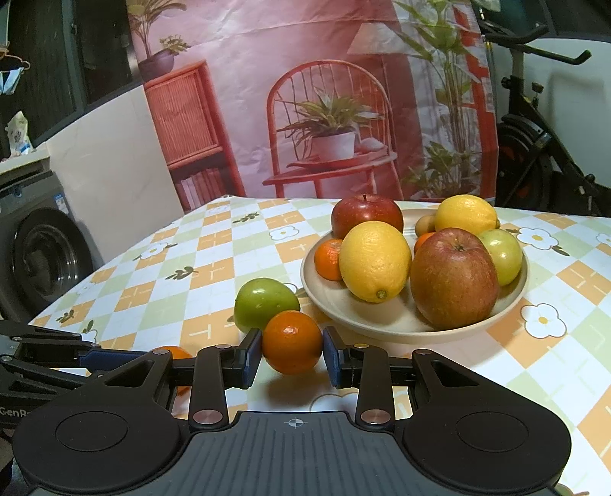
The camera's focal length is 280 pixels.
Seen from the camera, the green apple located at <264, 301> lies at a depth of 194 mm.
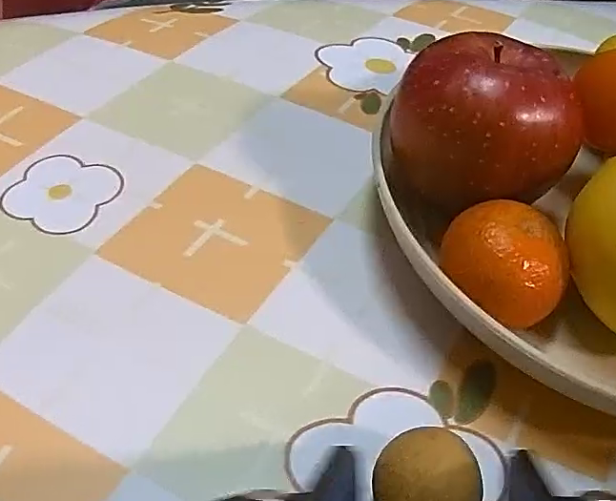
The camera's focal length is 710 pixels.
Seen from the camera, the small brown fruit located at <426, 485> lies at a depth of 145 mm.
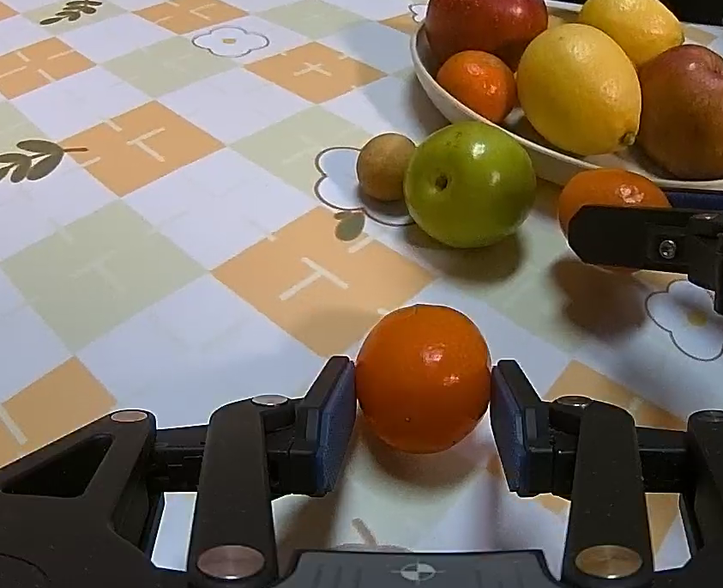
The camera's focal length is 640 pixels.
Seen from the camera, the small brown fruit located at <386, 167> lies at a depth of 234 mm.
